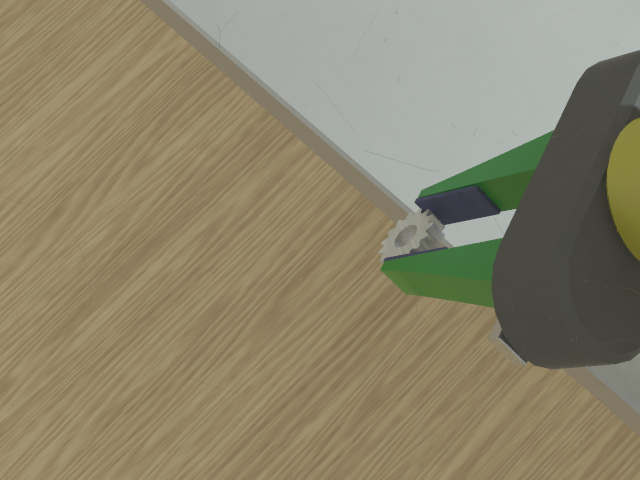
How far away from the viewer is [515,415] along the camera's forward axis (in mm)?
1419

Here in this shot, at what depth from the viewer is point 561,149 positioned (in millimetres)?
510

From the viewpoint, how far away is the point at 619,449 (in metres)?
1.41

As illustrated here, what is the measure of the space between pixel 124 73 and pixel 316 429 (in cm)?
43.9

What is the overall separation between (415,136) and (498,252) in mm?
228

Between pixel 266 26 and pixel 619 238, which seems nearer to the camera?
pixel 619 238

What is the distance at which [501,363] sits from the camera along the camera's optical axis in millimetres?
1437

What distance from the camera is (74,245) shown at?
1486mm

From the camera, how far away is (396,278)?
1.908ft

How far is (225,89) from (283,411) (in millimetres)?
356

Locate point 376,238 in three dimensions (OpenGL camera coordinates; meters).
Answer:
(0.058, 0.002, -1.485)

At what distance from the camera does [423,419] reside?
4.654 feet

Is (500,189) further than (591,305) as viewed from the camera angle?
Yes

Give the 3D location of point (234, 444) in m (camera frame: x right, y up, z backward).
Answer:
(-0.083, -0.199, -1.412)

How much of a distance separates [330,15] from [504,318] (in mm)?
293

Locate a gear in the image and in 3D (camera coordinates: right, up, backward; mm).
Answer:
[413, 235], at (39, 2, -604)

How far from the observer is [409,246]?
1.933ft

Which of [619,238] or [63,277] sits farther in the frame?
[63,277]
